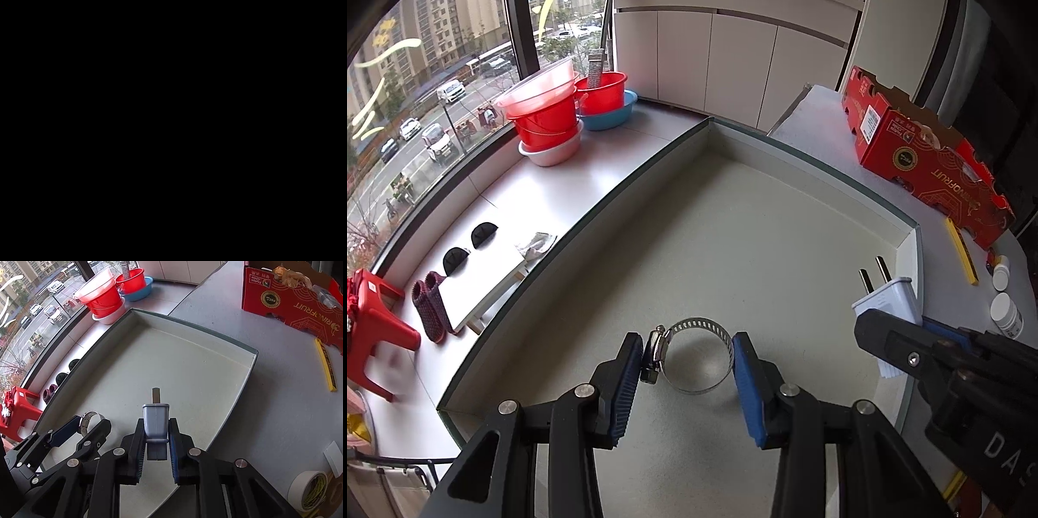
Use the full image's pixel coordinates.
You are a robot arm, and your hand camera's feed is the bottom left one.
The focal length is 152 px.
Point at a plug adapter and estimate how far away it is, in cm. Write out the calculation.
Location: (156, 422)
Edge pixels: (144, 424), (168, 424)
Apparent span = 168 - 144 = 24 px
Real span ≈ 1.5 cm
Depth = focal length * real span / apparent span = 152 * 1.5 / 24 = 9.5 cm
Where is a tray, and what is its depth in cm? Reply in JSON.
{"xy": [195, 326], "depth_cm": 17.5}
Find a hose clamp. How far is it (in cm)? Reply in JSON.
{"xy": [89, 416], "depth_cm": 17.7}
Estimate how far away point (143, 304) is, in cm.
118.6
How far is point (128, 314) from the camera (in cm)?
22.2
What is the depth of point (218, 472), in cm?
6.4
